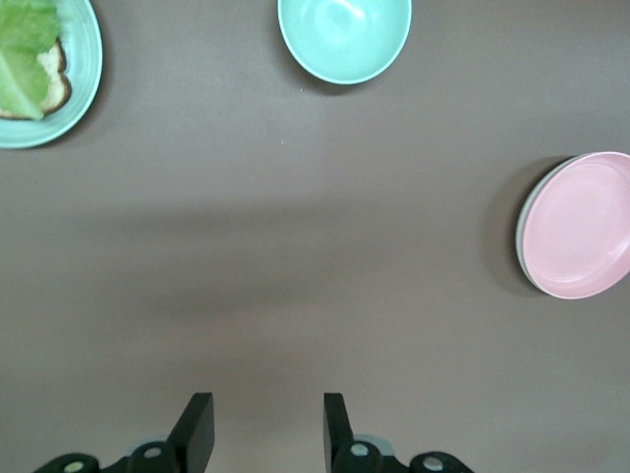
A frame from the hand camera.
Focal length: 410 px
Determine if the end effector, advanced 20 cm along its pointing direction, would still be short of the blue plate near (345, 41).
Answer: Yes.
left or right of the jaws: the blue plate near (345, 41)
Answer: right
